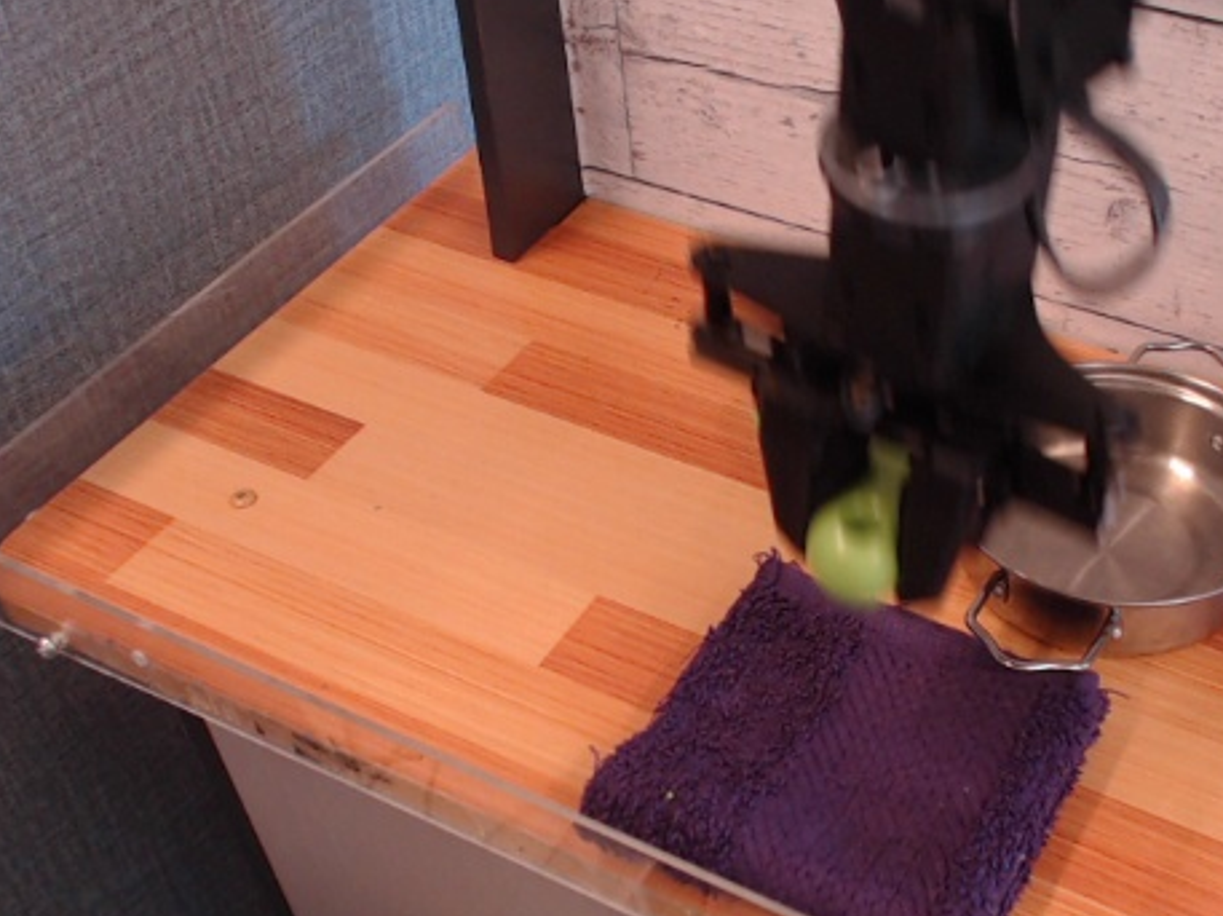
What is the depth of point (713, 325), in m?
0.361
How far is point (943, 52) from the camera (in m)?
0.273
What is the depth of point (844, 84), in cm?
29.3
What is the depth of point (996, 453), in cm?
33.4
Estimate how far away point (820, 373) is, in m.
0.352
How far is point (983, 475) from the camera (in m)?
0.333
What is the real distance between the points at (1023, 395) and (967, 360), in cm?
1.4
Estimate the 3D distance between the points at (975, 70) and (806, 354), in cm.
9.0
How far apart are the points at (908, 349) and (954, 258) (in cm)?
2.6
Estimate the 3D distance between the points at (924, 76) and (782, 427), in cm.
9.7
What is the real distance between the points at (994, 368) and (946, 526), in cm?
3.8
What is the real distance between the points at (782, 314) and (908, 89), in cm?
6.8
